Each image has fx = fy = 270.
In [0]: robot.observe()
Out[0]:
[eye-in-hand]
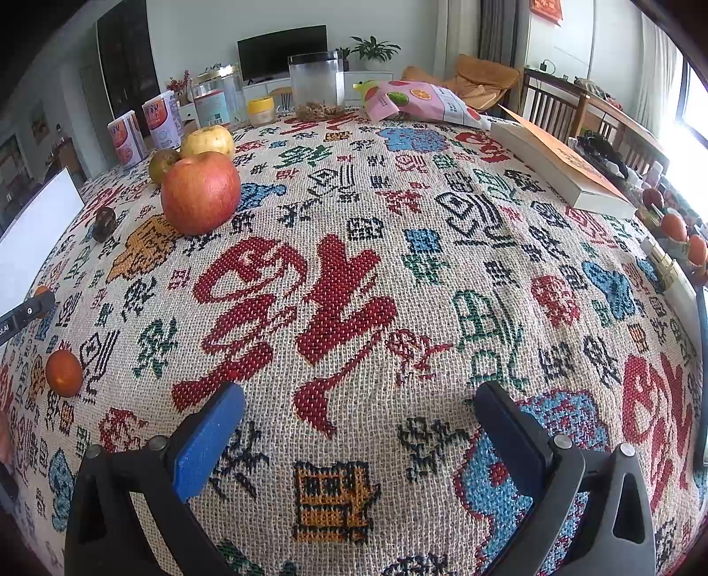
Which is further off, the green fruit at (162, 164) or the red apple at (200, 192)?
the green fruit
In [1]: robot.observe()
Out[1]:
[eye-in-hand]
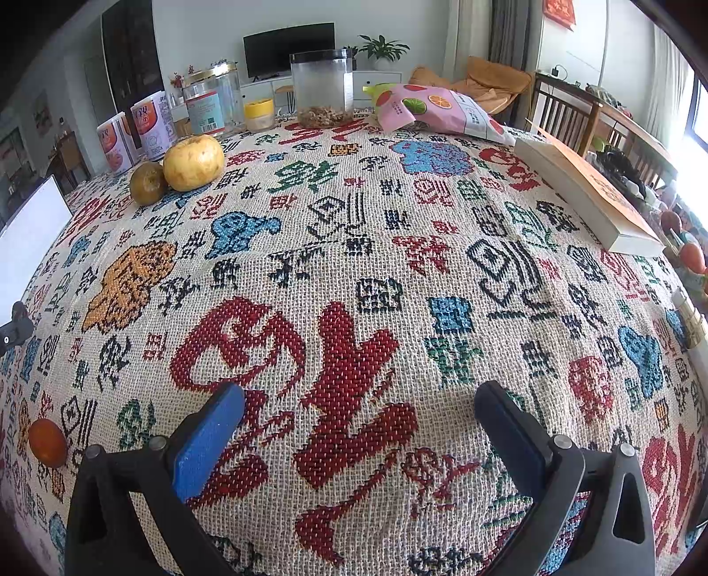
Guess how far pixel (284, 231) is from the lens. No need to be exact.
approx. 17 cm
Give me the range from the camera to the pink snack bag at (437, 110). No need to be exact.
approx. 26 cm
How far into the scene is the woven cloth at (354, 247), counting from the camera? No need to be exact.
approx. 15 cm
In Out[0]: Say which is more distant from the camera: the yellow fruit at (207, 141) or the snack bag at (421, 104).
the snack bag
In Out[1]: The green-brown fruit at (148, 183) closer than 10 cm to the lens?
no
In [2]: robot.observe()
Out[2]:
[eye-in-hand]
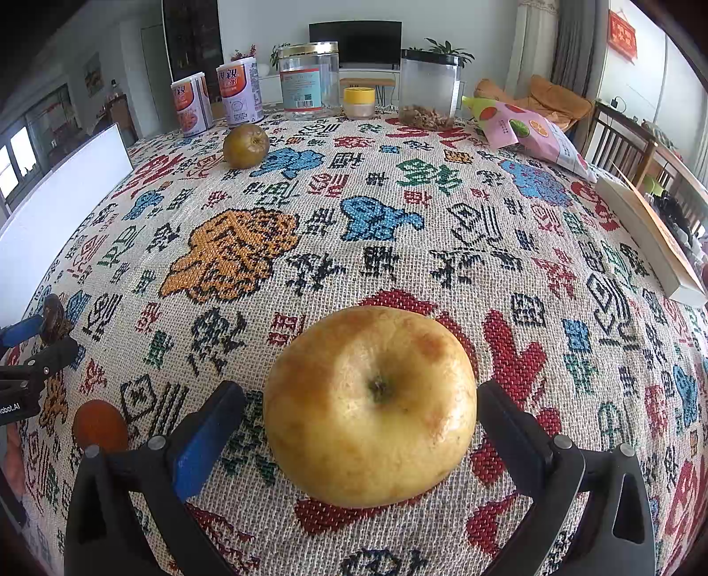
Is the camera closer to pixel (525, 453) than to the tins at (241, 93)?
yes
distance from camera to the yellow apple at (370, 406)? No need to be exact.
approx. 7 cm
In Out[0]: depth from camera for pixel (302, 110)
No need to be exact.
approx. 34 cm
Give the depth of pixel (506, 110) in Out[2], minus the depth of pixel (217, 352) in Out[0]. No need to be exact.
13 cm
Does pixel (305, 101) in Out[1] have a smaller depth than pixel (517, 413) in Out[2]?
no
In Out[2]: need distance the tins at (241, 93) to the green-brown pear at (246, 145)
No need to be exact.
approx. 20 cm
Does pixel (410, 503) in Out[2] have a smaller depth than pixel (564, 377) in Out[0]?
yes
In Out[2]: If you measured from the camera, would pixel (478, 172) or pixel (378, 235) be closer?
pixel (378, 235)
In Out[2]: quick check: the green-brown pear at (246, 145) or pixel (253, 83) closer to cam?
the green-brown pear at (246, 145)
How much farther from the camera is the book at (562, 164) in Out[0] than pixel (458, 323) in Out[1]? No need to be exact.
8 cm
